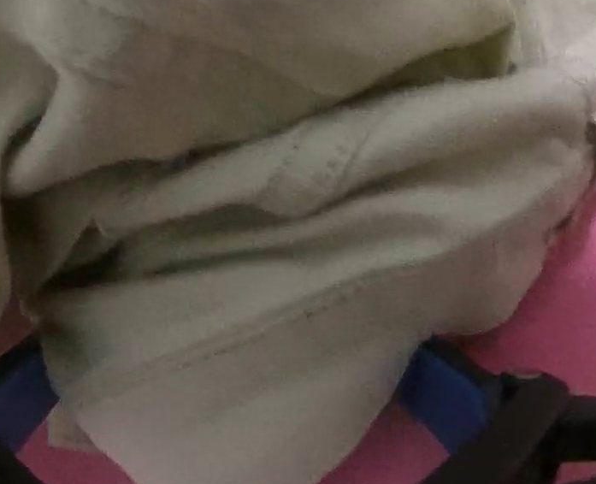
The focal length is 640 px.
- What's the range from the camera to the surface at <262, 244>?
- approx. 112 millimetres
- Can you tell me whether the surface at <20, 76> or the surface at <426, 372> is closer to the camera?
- the surface at <20, 76>
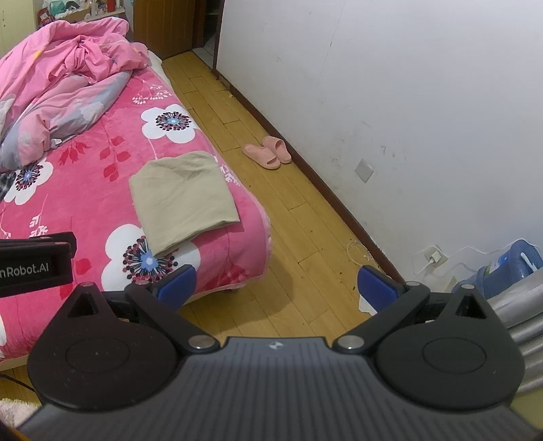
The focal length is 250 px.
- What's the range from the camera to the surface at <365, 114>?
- approx. 958 millimetres
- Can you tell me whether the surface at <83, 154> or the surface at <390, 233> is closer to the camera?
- the surface at <83, 154>
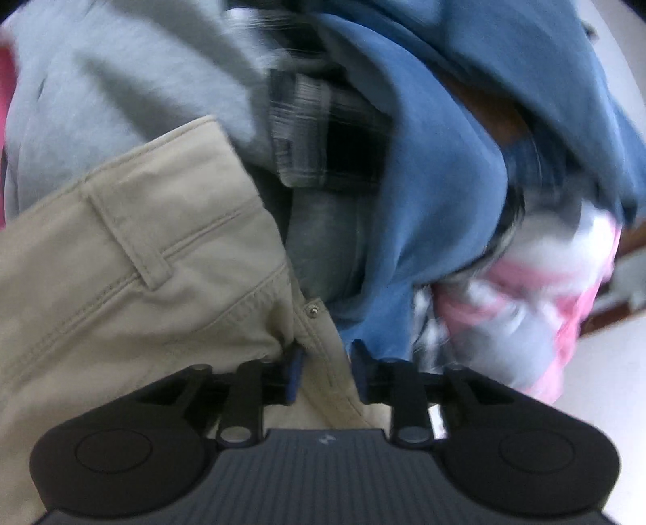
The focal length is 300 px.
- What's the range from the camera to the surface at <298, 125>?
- approx. 129 millimetres
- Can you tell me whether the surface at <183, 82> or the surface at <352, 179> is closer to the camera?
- the surface at <183, 82>
